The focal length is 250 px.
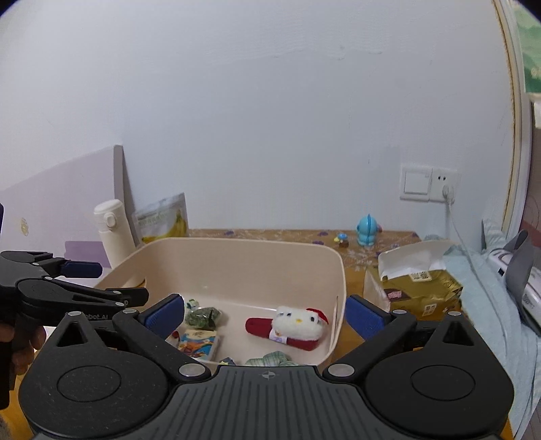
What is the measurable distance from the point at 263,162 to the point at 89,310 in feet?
1.797

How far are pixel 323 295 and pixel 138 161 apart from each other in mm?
655

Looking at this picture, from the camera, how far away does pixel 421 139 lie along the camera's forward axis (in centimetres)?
51.3

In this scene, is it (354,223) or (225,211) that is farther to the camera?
(225,211)

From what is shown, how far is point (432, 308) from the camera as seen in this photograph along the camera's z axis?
290 millimetres

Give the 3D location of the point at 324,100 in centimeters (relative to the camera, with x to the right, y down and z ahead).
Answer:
(13.7, -32.5, 52.5)

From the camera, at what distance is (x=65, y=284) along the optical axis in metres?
0.151

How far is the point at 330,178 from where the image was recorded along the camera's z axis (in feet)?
1.984

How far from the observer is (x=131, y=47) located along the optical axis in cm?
51.7

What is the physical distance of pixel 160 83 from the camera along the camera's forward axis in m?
0.562

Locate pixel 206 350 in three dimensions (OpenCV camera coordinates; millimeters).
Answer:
(-78, 145, 298)

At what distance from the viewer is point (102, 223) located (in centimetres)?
40.5

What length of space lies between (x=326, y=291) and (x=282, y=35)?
1.906ft

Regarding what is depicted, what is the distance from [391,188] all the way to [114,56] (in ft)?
3.008

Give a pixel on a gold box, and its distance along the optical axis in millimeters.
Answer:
(414, 288), 303 millimeters

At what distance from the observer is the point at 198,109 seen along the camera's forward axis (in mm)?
584

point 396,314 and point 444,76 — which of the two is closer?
point 396,314
